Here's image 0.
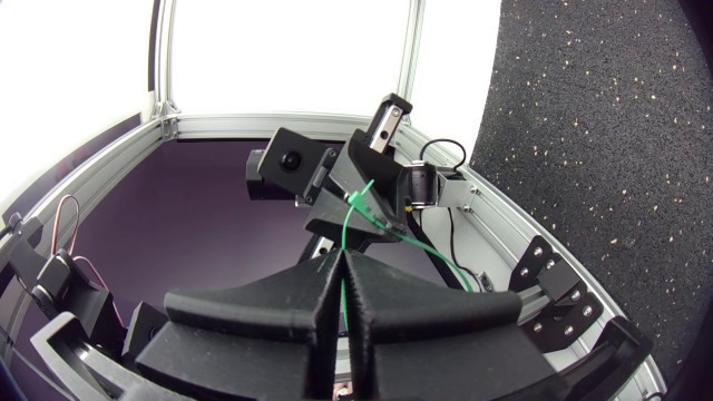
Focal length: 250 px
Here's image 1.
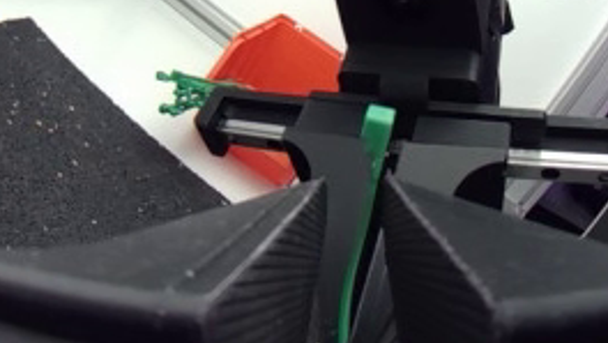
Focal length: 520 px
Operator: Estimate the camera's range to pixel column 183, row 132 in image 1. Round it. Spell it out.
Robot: fifty-eight centimetres
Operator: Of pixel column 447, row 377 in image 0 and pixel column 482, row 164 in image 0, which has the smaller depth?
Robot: pixel column 447, row 377 in image 0
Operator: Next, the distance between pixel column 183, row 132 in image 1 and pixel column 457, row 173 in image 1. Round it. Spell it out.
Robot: forty-seven centimetres
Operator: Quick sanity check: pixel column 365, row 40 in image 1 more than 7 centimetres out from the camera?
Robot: yes
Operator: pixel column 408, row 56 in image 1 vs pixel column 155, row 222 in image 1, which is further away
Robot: pixel column 155, row 222 in image 1
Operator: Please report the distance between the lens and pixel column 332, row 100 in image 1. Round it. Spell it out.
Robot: eighteen centimetres
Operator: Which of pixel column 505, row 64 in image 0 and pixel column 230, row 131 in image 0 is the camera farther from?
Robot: pixel column 230, row 131 in image 0
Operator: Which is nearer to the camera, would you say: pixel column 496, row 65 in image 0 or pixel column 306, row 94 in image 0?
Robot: pixel column 496, row 65 in image 0
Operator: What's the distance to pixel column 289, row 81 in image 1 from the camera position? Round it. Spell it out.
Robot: seventy-three centimetres
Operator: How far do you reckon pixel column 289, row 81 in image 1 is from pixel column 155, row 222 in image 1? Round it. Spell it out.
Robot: thirty-six centimetres
